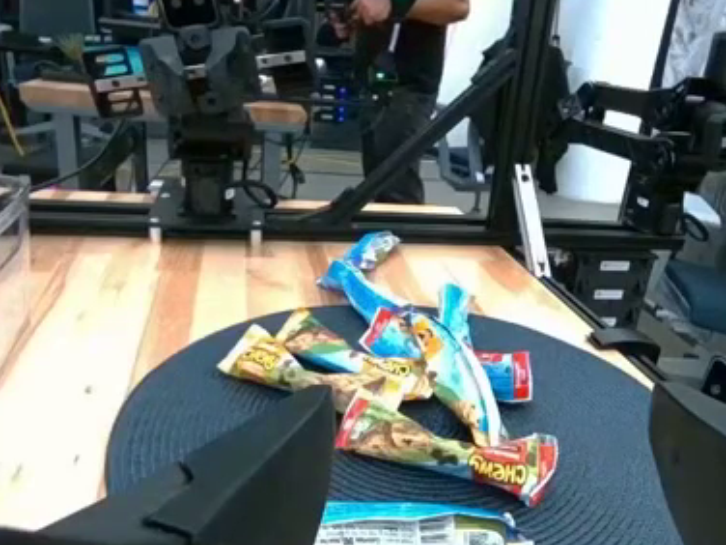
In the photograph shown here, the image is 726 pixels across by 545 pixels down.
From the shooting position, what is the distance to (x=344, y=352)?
0.460 m

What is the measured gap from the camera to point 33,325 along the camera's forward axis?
51.7 cm

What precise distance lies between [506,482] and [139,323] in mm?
334

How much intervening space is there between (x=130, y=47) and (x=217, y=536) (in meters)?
0.558

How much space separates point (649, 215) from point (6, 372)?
77.2 cm

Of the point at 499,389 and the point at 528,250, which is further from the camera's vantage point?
the point at 528,250

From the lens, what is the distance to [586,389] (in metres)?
0.466

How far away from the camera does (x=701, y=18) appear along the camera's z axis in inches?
103.58

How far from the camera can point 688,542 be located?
86 millimetres

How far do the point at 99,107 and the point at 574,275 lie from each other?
0.594 m

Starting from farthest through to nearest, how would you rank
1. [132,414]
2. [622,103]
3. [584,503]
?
1. [622,103]
2. [132,414]
3. [584,503]

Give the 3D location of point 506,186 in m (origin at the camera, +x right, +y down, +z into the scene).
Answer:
(0.184, -0.109, 0.785)

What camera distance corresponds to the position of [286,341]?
18.96 inches

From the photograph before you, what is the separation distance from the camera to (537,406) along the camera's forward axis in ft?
1.447

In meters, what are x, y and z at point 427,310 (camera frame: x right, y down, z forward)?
(0.063, 0.036, 0.591)

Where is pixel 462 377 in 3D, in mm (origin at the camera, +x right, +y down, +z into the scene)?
(68, 71, 415)

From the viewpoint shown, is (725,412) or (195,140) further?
(195,140)

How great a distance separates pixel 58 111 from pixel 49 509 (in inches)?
75.03

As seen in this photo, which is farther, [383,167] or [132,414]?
[383,167]

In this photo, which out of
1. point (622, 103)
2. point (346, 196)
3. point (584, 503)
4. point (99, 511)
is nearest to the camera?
point (99, 511)

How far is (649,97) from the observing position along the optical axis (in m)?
0.845

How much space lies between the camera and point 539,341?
543 millimetres

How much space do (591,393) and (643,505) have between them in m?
0.128
